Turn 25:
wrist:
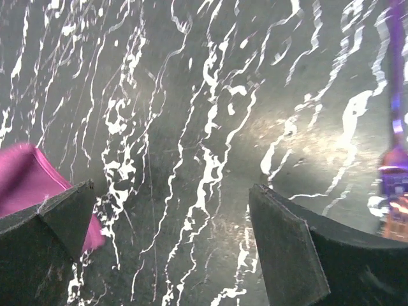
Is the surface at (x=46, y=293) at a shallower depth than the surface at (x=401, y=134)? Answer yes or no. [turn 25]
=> Yes.
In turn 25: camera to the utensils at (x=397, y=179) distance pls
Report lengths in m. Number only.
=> 0.245
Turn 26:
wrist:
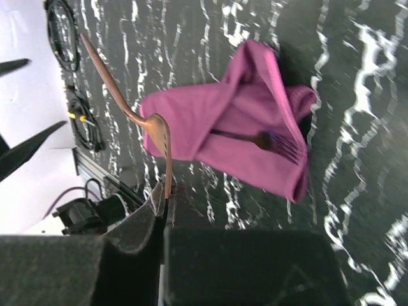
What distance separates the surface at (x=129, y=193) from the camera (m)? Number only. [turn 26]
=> 0.612
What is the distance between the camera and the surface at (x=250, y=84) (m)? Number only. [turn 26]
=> 0.263
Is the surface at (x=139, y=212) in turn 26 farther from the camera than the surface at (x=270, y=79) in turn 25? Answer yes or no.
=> No.
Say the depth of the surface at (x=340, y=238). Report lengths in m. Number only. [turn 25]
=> 0.074
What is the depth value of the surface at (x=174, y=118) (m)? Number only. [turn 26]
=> 0.369
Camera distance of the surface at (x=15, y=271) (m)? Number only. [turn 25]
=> 0.074
